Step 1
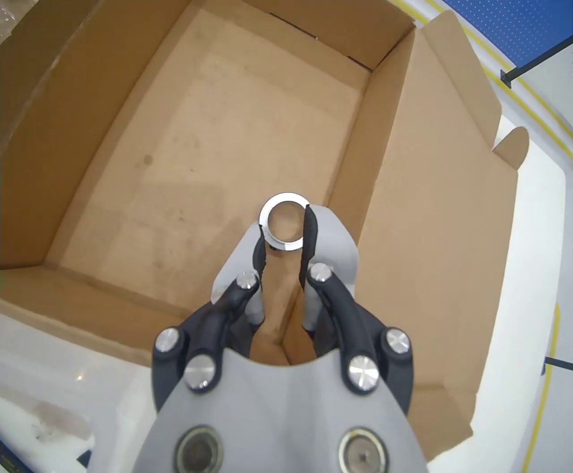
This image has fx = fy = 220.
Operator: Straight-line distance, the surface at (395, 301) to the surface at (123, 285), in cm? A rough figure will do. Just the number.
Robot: 21
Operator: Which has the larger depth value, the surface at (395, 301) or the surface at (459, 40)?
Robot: surface at (459, 40)
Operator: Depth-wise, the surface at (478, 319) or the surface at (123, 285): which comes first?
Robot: surface at (123, 285)
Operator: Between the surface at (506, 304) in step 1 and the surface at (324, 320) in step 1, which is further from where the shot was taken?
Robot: surface at (506, 304) in step 1
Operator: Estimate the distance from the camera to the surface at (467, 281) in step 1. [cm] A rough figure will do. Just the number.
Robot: 23
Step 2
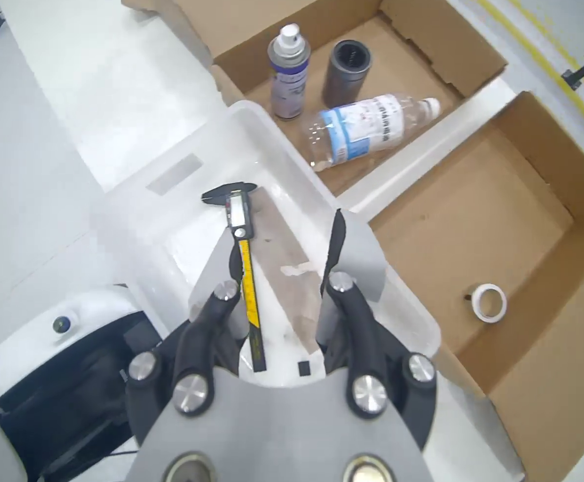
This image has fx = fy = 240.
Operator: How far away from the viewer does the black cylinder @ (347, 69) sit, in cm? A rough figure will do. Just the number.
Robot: 26
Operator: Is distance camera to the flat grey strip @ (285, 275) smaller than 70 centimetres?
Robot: yes
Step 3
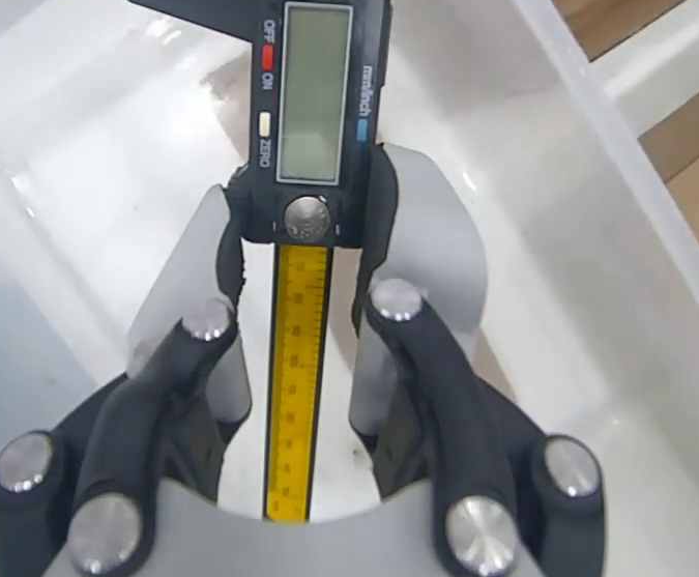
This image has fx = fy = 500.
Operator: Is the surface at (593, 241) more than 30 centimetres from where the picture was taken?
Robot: no
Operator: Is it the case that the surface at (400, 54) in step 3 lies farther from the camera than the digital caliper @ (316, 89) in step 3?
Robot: yes
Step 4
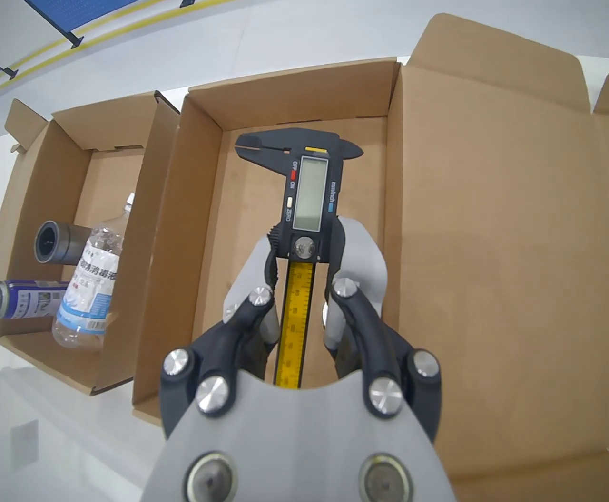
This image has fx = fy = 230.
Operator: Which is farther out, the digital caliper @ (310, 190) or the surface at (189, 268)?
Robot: surface at (189, 268)
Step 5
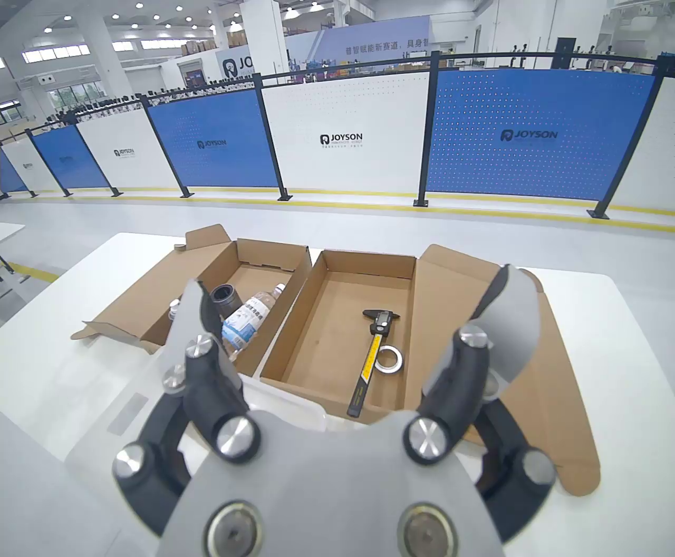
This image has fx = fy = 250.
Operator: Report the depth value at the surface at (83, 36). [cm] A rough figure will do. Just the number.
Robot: 311
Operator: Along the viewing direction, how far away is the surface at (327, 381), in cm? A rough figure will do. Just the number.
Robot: 43
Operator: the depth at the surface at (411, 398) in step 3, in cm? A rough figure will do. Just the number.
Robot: 8
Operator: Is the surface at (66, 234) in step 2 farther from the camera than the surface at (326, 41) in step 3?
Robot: yes
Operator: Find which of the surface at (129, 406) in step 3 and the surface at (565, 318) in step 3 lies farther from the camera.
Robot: surface at (565, 318) in step 3
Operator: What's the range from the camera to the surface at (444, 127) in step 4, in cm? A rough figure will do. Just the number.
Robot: 17
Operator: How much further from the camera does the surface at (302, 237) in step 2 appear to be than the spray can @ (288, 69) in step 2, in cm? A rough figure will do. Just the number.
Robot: 7
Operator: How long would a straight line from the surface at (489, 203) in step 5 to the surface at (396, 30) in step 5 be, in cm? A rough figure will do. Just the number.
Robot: 202
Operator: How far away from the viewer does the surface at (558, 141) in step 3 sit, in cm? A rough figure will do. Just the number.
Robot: 15
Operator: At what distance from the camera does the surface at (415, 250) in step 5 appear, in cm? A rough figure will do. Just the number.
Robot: 194
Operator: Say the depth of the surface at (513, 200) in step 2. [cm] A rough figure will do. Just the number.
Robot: 33
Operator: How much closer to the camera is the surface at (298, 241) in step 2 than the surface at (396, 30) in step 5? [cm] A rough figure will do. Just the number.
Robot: 215
